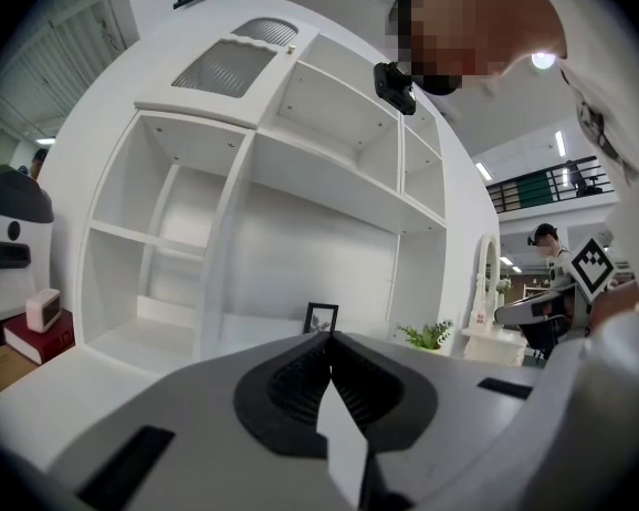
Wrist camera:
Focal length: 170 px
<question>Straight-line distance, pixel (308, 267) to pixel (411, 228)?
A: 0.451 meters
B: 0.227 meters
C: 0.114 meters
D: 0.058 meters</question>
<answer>A</answer>
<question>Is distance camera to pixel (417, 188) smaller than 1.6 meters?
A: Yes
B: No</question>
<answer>A</answer>
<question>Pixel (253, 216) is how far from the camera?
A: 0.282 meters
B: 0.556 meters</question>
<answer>B</answer>
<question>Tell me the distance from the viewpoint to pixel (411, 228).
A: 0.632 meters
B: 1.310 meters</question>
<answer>A</answer>
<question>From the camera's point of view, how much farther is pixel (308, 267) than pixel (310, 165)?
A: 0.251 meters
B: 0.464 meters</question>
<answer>A</answer>
